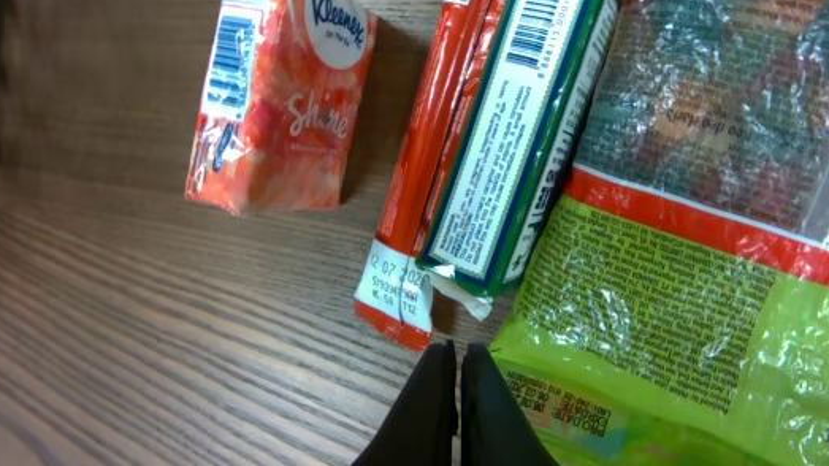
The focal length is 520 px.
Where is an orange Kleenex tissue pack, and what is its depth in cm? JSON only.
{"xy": [279, 84], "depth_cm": 14.3}
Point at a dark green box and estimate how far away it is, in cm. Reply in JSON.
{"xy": [525, 118], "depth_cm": 13.2}
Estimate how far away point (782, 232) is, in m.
0.126
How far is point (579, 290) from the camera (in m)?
0.141
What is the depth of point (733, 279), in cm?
12.9
